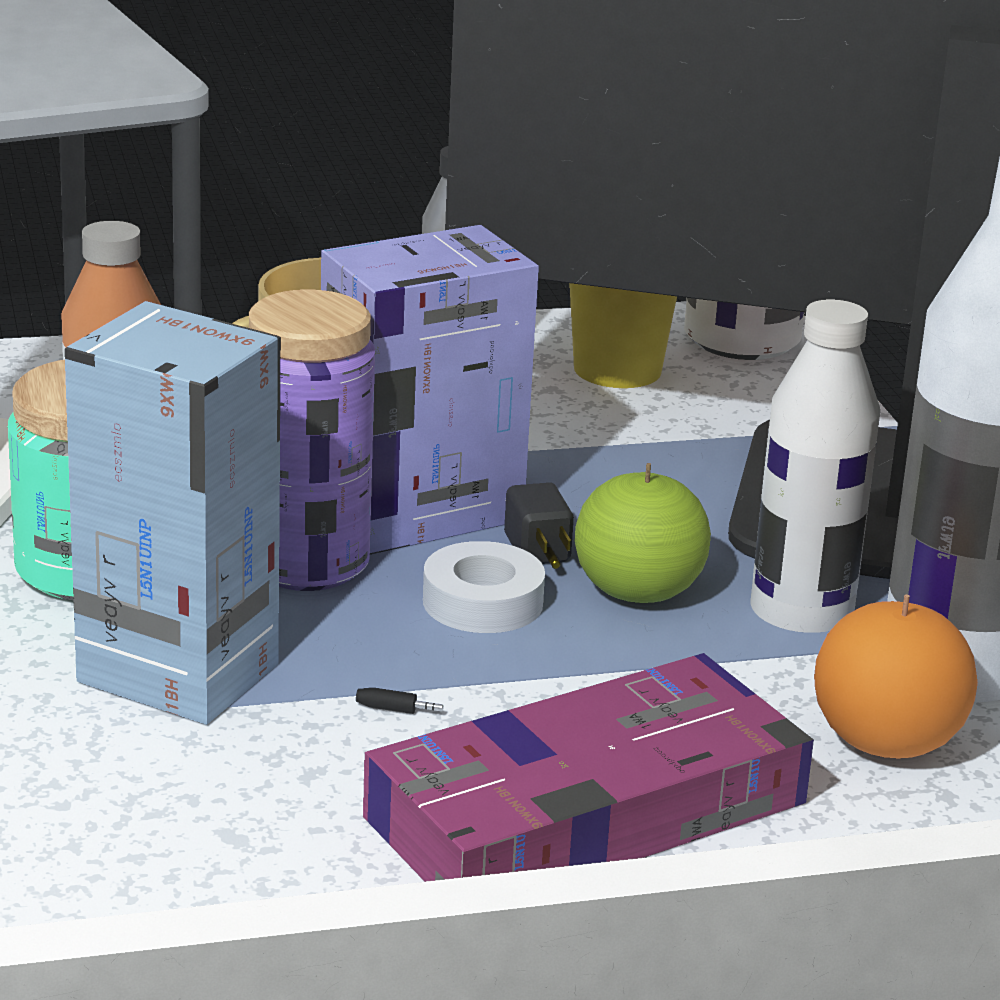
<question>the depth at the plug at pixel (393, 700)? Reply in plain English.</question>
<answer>The plug at pixel (393, 700) sits about 119.4cm away.</answer>
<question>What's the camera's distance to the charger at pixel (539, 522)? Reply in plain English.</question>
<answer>Maybe 131.8cm.</answer>
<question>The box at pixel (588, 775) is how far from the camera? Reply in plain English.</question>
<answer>109.5cm, roughly.</answer>
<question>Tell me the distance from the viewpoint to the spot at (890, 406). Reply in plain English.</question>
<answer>Somewhere near 300.6cm.</answer>
